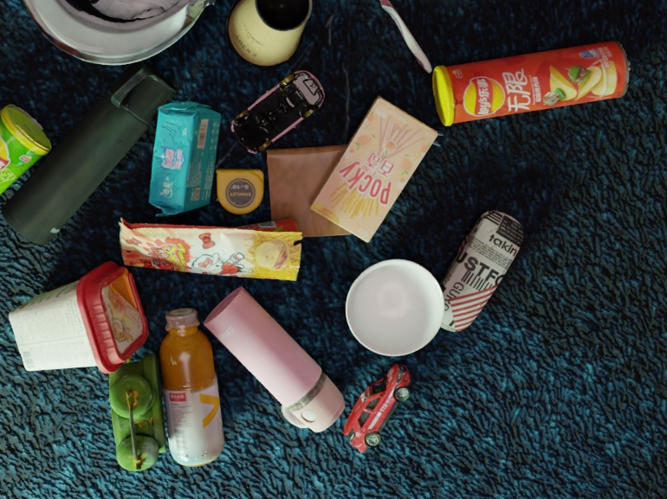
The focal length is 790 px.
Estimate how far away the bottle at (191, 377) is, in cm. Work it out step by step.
Edges: (181, 308), (197, 466)
Actual span across the view: about 19.5 cm
Span in pixels = sqrt((197 - 181)^2 + (466 - 308)^2) = 159 px
Depth = focal length * actual span / span in pixels = 790 * 19.5 / 159 = 96.9 cm
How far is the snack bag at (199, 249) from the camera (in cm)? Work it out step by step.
Edges: (120, 248), (302, 249)
Actual span across the view: about 21.3 cm
Span in pixels = sqrt((302 - 120)^2 + (249 - 248)^2) = 182 px
Depth = focal length * actual span / span in pixels = 790 * 21.3 / 182 = 92.5 cm
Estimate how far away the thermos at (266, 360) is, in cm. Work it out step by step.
Edges: (222, 299), (331, 425)
Actual span across the view: about 20.6 cm
Span in pixels = sqrt((331 - 222)^2 + (425 - 299)^2) = 167 px
Depth = focal length * actual span / span in pixels = 790 * 20.6 / 167 = 97.4 cm
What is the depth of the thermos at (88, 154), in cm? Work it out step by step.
Edges: (157, 74), (18, 232)
Actual span across the view: about 24.4 cm
Span in pixels = sqrt((157 - 18)^2 + (232 - 74)^2) = 210 px
Depth = focal length * actual span / span in pixels = 790 * 24.4 / 210 = 91.8 cm
